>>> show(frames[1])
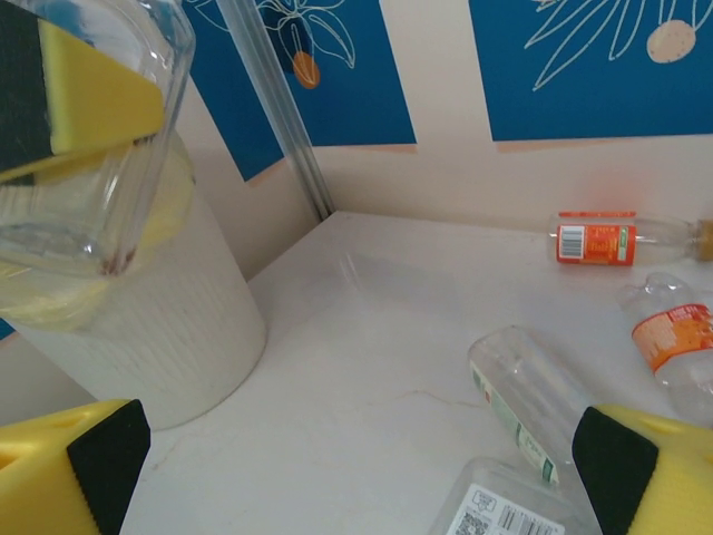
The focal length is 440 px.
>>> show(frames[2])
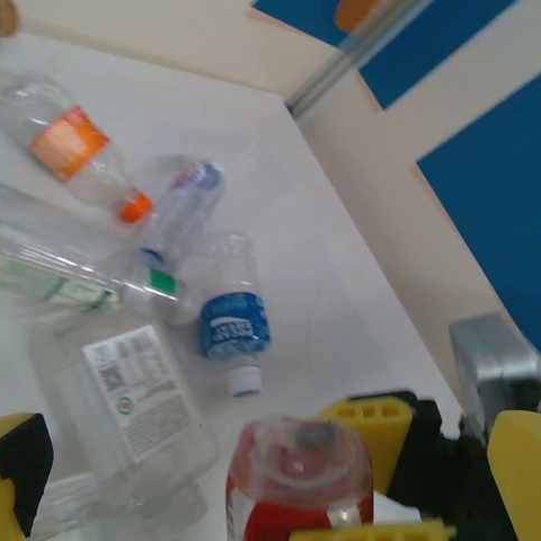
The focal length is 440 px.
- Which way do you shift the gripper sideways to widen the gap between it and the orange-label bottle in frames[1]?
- Left.
